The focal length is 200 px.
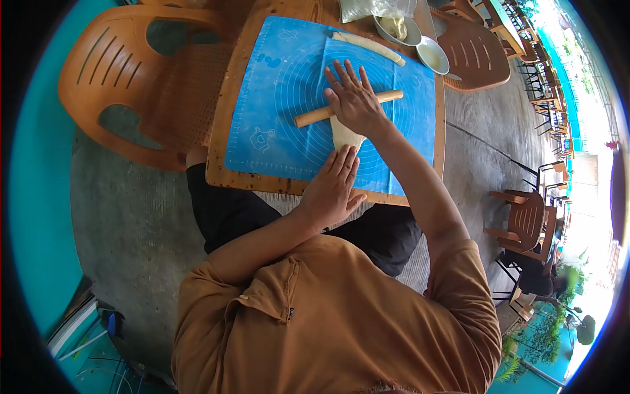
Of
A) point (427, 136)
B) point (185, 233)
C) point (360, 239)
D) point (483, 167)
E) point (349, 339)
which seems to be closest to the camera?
point (349, 339)

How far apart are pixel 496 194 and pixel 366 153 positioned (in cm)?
192.7

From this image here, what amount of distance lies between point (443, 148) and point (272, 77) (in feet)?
1.588

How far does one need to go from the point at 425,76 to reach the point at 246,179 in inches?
22.10

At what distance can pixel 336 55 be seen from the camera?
387 mm

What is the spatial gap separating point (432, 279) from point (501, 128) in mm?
2259

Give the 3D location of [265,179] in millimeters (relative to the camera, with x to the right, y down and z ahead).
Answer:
(-105, -32, 386)

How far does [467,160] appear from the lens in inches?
50.03

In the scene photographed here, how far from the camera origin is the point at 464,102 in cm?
123.7

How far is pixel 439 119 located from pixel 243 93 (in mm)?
517

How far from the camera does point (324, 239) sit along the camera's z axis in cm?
41.1

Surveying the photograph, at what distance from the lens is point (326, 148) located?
404 millimetres

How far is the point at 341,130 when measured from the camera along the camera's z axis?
1.324 ft

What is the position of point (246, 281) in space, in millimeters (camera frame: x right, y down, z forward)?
(-126, 147, 310)

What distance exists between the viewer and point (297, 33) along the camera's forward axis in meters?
0.360

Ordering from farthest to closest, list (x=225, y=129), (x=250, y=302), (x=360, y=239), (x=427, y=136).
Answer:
(x=360, y=239) → (x=427, y=136) → (x=225, y=129) → (x=250, y=302)

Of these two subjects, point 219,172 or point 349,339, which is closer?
point 349,339

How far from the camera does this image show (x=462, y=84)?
2.090 feet

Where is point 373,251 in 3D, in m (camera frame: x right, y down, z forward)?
(0.147, 0.149, 0.522)

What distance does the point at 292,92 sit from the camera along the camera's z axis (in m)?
0.377

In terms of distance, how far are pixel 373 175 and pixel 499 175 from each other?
1948 mm

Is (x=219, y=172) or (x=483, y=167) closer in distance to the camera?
(x=219, y=172)

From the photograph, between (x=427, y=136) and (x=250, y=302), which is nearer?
(x=250, y=302)
